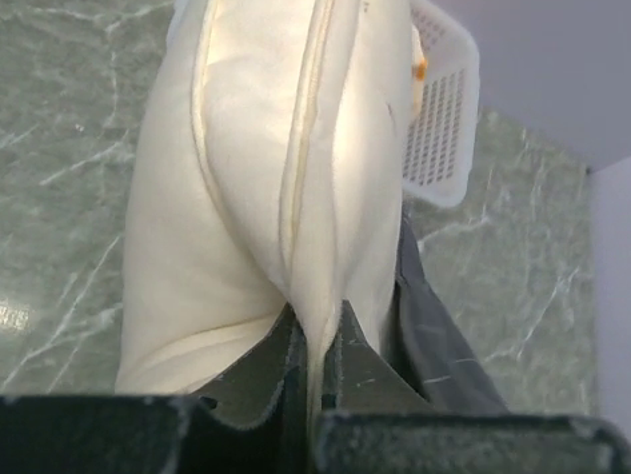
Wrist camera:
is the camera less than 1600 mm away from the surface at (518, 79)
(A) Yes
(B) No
A
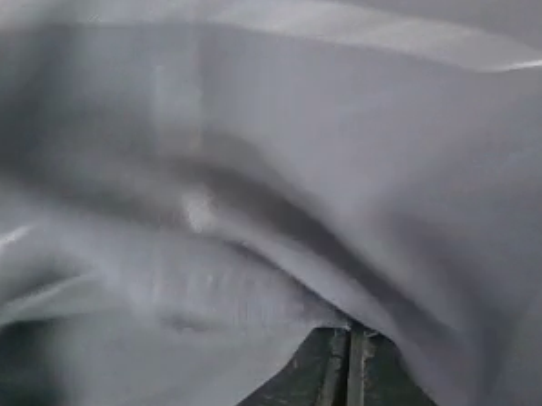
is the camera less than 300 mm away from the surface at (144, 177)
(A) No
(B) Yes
B
